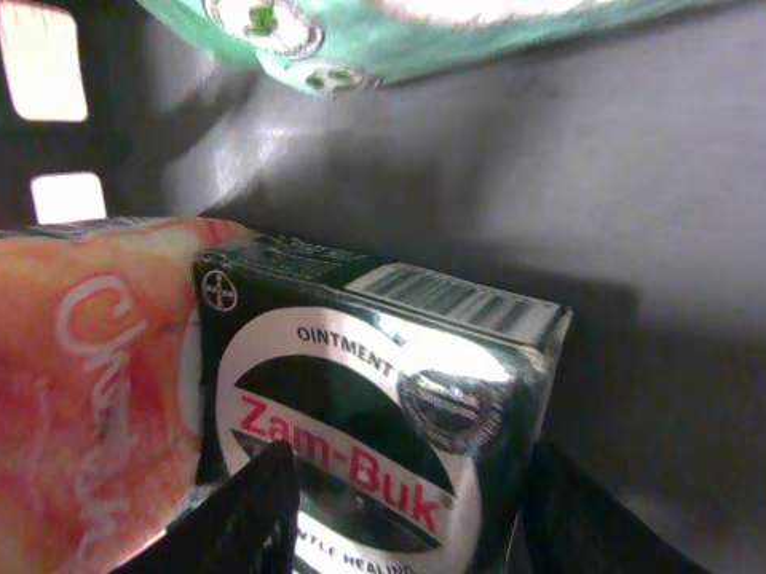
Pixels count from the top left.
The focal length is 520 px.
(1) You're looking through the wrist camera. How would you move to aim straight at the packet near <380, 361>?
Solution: left: 0.1 inches / up: 1.1 inches
